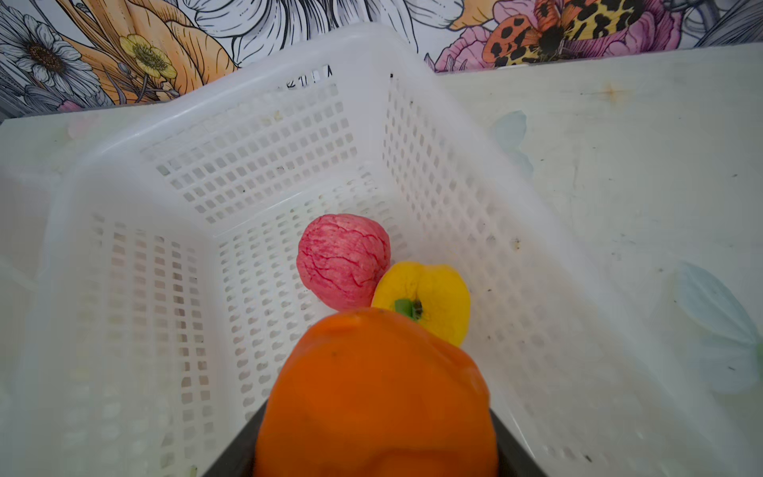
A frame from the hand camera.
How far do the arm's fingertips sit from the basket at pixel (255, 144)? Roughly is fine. Roughly 24 cm.
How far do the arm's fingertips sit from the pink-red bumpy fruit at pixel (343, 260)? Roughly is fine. Roughly 10 cm.
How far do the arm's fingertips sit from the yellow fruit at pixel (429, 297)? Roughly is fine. Roughly 7 cm.
